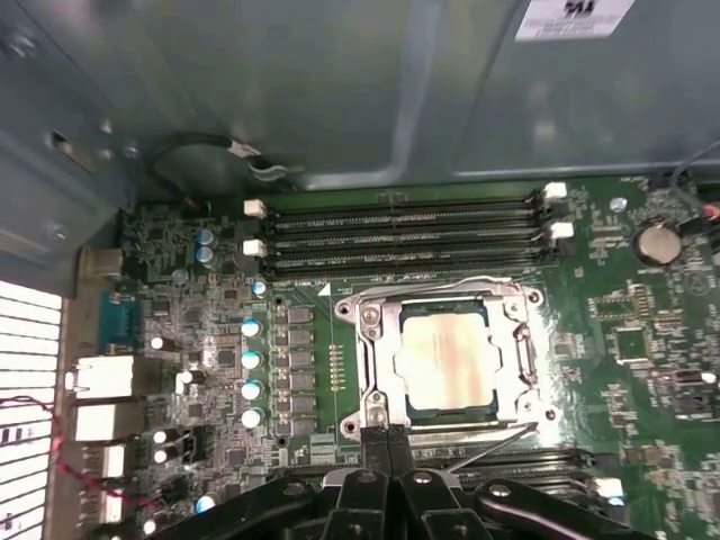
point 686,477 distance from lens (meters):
0.202
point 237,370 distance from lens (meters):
0.213
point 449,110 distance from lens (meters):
0.173
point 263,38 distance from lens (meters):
0.127
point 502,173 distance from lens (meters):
0.229
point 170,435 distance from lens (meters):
0.199
